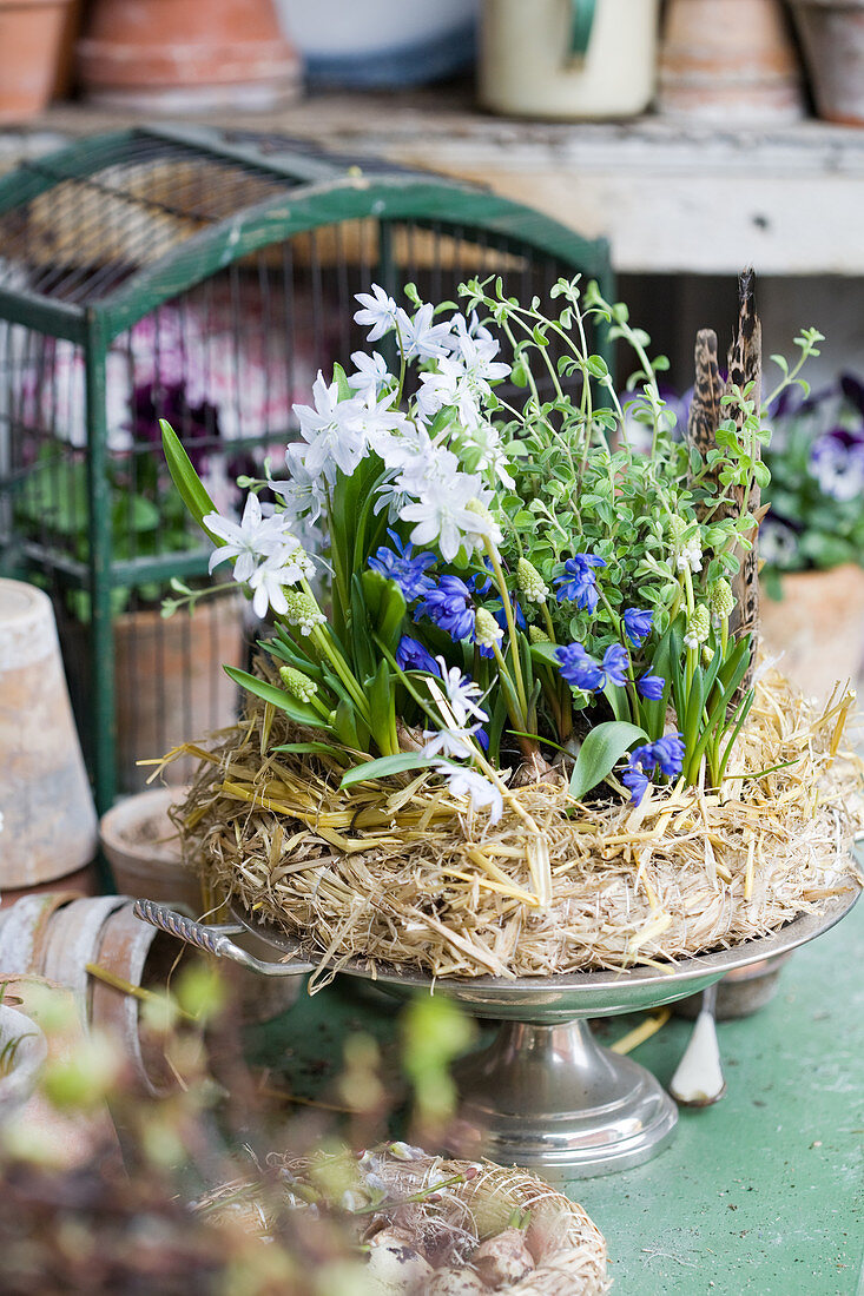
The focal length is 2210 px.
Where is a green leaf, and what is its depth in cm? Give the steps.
Location: (188, 478)
Edge pixels: (159, 418), (217, 543)
Size in pixels = √((217 − 159)² + (543 − 418)²) = 138 px
True size ≈ 5.9 cm
Distance = focal length × true size ÷ size in pixels = 2210 × 5.9 ÷ 138 = 94.5 cm
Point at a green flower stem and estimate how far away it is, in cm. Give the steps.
Location: (510, 629)
Edge pixels: (487, 536), (527, 726)
Size in pixels = √((527 − 487)² + (726 − 536)²) = 194 px
True size ≈ 8.0 cm
Distance = focal length × true size ÷ size in pixels = 2210 × 8.0 ÷ 194 = 91.1 cm
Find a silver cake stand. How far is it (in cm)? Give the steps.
Location: (534, 1040)
Edge pixels: (136, 911), (830, 927)
Size in pixels = √((830 − 136)² + (927 − 911)²) = 694 px
True size ≈ 33.0 cm
Distance = focal length × true size ÷ size in pixels = 2210 × 33.0 ÷ 694 = 105.1 cm
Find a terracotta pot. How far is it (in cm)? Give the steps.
Location: (123, 1007)
Edge pixels: (125, 906), (143, 1092)
Size in pixels = √((143 − 125)² + (1092 − 906)²) = 187 px
True size ≈ 9.3 cm
Distance = focal length × true size ÷ size in pixels = 2210 × 9.3 ÷ 187 = 109.9 cm
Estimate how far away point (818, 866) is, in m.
0.986
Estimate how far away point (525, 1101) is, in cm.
105.2
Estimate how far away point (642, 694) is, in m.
0.962
